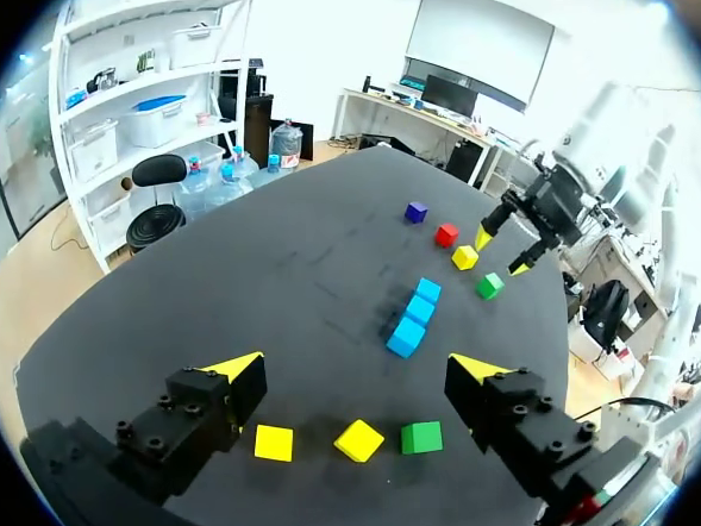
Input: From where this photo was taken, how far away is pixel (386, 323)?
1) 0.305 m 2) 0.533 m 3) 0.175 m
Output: 1
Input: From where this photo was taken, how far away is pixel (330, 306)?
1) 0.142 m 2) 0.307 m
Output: 2
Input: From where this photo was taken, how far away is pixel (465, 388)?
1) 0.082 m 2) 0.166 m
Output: 1
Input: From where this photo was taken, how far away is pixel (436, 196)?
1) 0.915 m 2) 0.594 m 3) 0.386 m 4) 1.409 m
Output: 2
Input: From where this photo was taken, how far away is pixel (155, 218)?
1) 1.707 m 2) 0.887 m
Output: 2
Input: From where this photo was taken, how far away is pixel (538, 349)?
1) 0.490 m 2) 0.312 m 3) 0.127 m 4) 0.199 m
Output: 2
